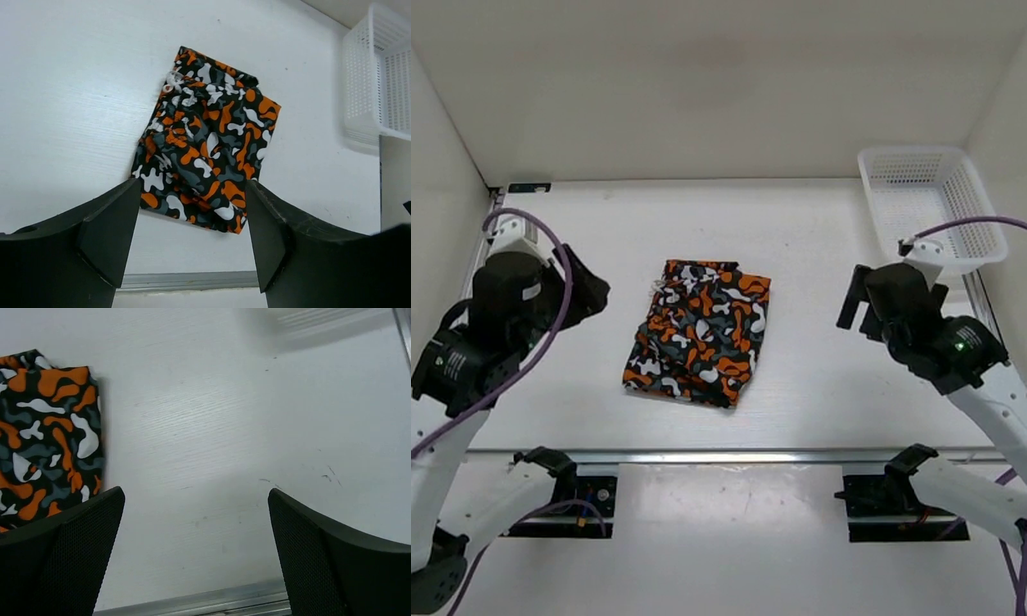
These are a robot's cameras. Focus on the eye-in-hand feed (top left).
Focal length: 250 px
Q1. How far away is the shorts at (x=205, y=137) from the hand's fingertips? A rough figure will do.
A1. Roughly 0.33 meters.

